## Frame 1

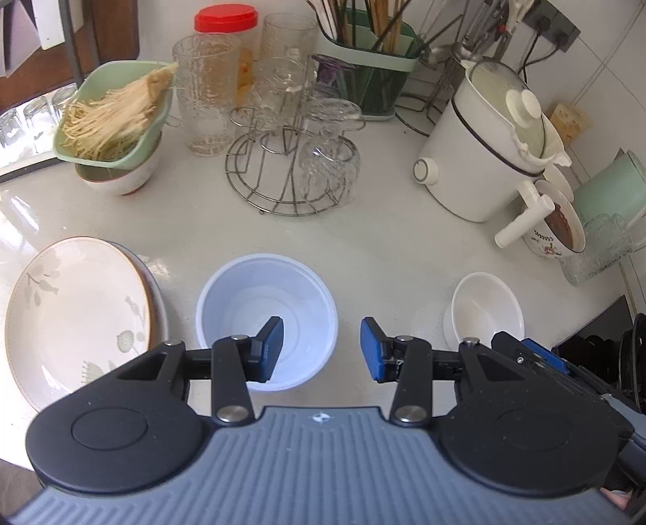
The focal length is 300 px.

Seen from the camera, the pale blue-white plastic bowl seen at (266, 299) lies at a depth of 304mm.
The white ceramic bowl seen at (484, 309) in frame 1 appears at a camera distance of 355mm.
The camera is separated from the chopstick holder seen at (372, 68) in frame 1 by 391mm.
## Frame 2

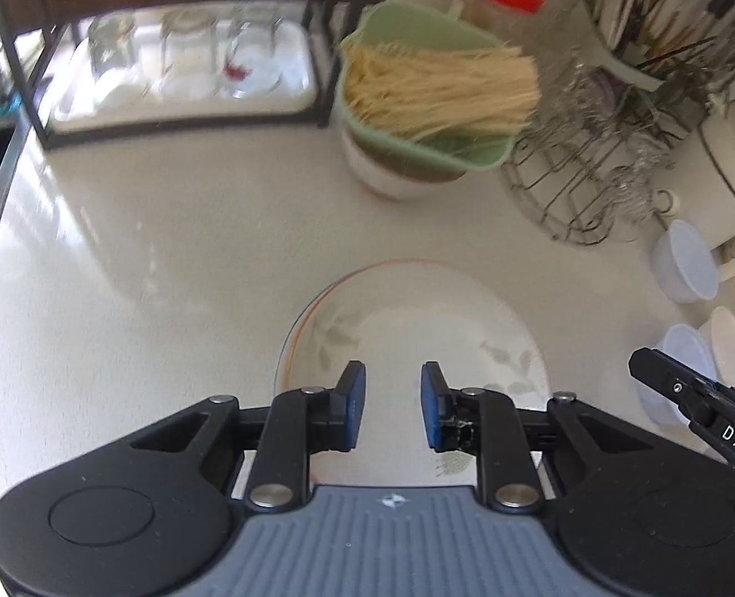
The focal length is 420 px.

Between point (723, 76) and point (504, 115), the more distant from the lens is point (723, 76).
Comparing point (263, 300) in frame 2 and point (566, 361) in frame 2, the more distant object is point (566, 361) in frame 2.
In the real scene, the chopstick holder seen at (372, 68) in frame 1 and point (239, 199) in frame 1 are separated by 278mm, point to point.
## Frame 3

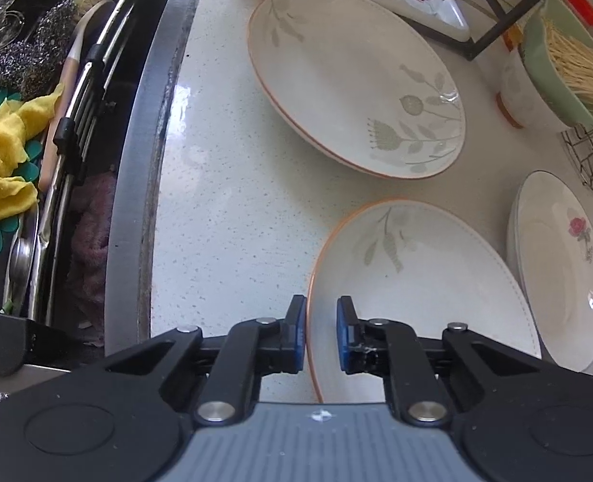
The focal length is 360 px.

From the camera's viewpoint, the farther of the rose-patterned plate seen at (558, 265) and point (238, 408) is the rose-patterned plate seen at (558, 265).
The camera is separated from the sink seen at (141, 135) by 196mm.
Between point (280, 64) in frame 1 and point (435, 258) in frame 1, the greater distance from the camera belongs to point (435, 258) in frame 1.
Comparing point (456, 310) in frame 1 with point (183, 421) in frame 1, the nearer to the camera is point (183, 421) in frame 1.
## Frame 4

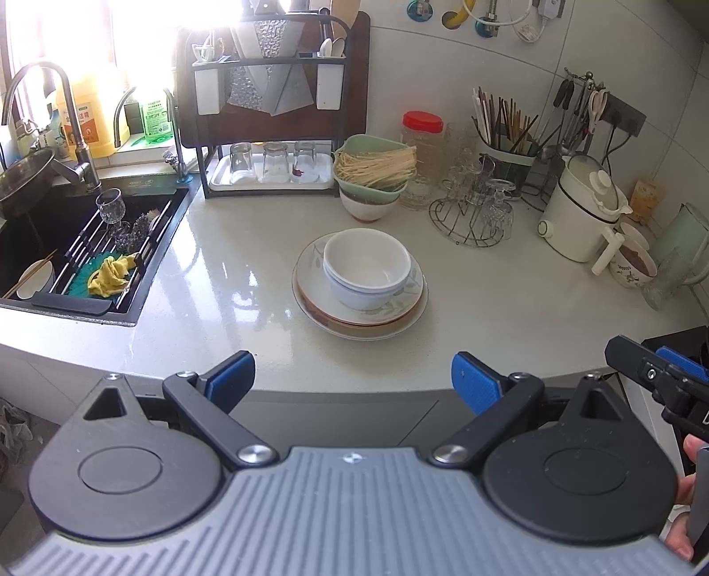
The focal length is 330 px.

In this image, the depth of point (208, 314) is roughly 461mm.
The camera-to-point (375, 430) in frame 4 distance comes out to 489mm.
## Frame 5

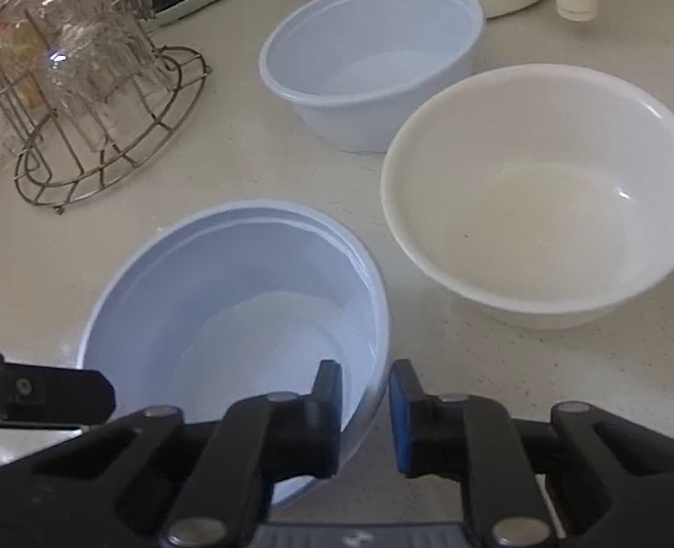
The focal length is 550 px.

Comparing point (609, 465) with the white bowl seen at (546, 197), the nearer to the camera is point (609, 465).
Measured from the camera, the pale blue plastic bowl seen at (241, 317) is 204mm away.
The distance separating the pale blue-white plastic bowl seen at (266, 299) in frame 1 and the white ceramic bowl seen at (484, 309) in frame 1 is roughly 278mm.
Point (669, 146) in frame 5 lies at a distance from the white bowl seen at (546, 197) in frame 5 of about 63mm.
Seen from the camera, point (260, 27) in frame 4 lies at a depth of 424mm.
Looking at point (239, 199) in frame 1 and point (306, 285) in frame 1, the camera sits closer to point (306, 285) in frame 1.
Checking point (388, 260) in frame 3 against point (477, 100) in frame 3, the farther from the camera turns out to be point (477, 100) in frame 3.
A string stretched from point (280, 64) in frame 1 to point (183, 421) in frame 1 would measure 376mm.
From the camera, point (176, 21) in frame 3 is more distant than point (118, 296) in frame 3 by 58mm.
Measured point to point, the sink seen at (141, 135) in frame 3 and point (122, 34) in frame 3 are 141mm apart.
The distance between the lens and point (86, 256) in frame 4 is 593mm.
